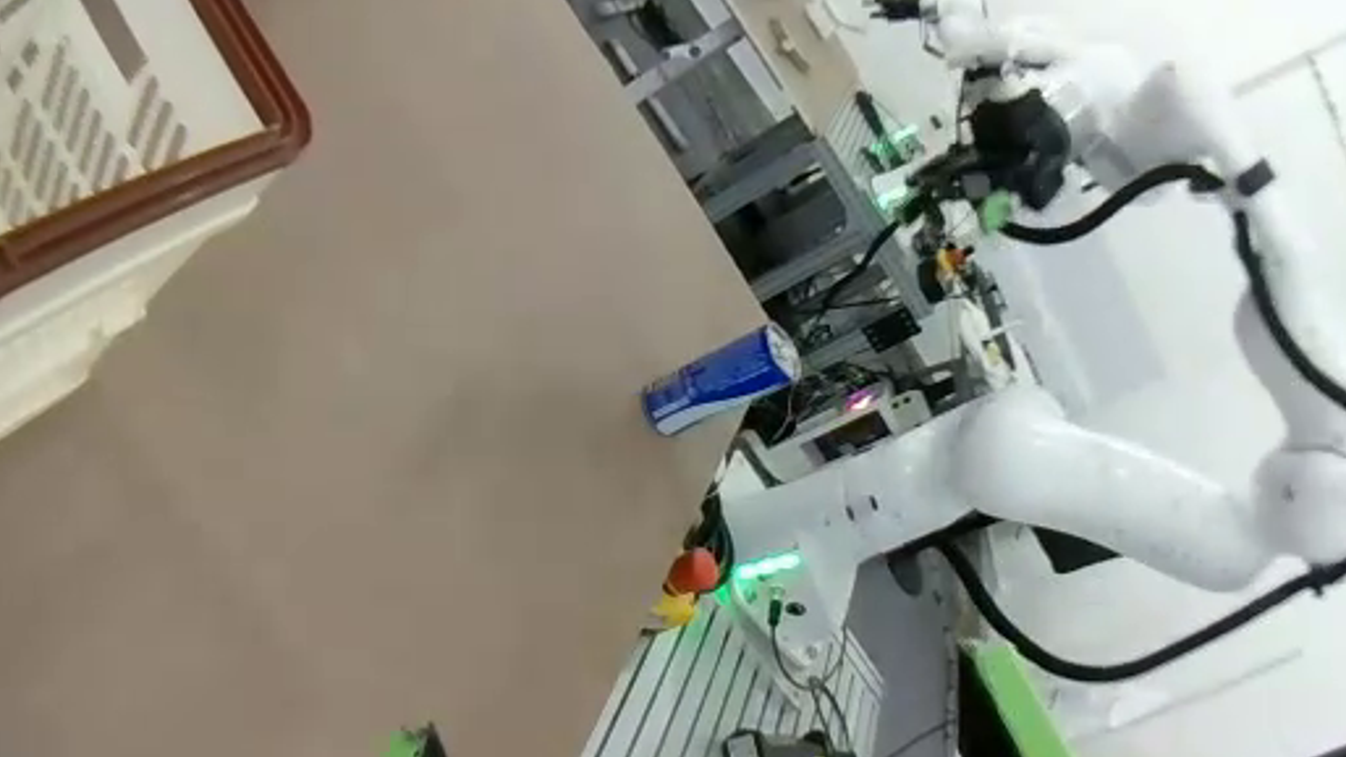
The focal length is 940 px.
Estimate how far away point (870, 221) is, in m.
2.45
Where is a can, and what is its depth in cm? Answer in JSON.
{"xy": [721, 378], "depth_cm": 76.1}
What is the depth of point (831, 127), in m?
2.50
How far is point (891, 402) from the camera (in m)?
2.83
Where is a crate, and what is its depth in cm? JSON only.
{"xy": [64, 82], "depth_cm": 30.5}
